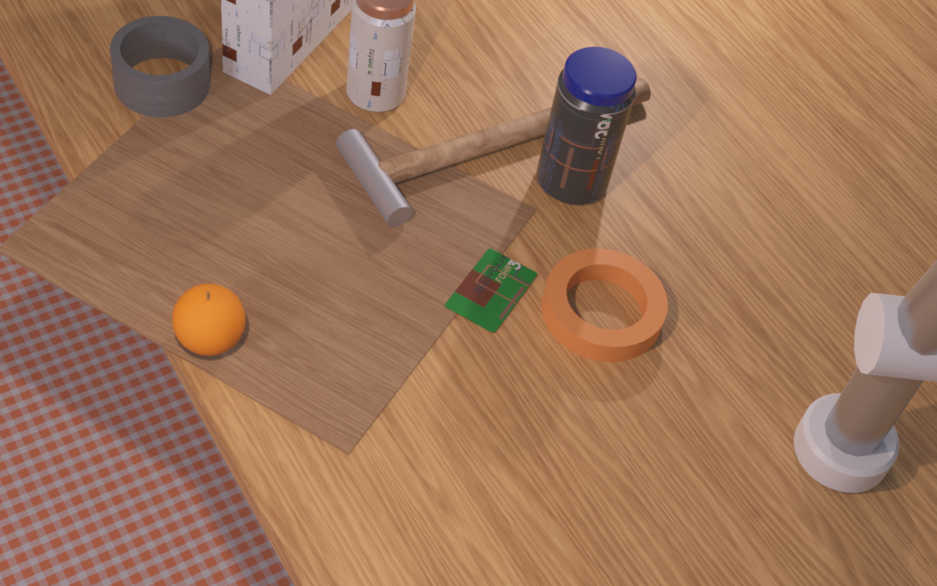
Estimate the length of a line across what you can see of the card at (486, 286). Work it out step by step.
Actual span ≈ 5.4 cm
Endpoints: (469, 273), (513, 306)
Apparent span = √((513 - 469)² + (306 - 273)²) = 55 px
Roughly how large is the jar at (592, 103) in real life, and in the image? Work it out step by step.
Actual span ≈ 15.9 cm
Endpoints: (567, 203), (606, 48)
Apparent span = √((606 - 567)² + (203 - 48)²) = 160 px
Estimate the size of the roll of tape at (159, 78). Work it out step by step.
Actual span ≈ 10.5 cm
Endpoints: (158, 16), (161, 116)
Apparent span = √((161 - 158)² + (116 - 16)²) = 100 px
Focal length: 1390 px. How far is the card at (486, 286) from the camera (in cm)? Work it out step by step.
Depth = focal length × actual span / apparent span = 1390 × 5.4 / 55 = 136.5 cm
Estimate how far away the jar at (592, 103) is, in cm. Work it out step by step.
Depth = focal length × actual span / apparent span = 1390 × 15.9 / 160 = 138.1 cm
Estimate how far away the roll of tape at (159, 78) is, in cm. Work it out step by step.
Depth = focal length × actual span / apparent span = 1390 × 10.5 / 100 = 145.9 cm
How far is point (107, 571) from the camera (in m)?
1.755
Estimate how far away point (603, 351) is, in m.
1.248
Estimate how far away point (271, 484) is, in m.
1.143
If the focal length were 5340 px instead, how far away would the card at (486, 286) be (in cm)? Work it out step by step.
Depth = focal length × actual span / apparent span = 5340 × 5.4 / 55 = 524.3 cm
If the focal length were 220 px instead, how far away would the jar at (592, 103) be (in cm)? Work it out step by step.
Depth = focal length × actual span / apparent span = 220 × 15.9 / 160 = 21.9 cm
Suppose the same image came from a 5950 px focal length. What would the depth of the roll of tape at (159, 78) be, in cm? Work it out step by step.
Depth = focal length × actual span / apparent span = 5950 × 10.5 / 100 = 624.8 cm
